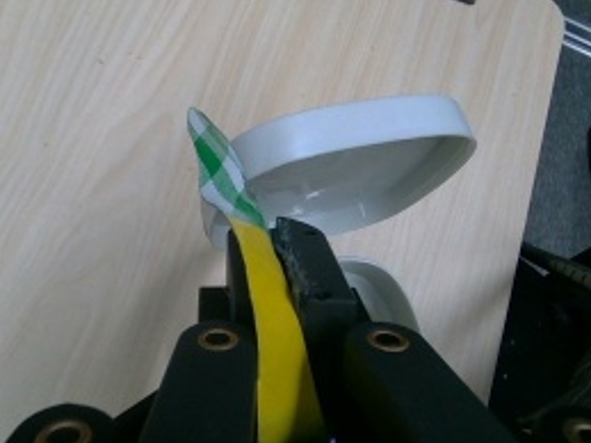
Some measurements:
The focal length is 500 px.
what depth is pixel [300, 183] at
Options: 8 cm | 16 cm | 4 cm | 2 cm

16 cm

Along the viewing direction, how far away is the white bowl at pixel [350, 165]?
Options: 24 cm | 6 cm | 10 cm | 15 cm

15 cm

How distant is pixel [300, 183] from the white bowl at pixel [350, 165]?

2 cm

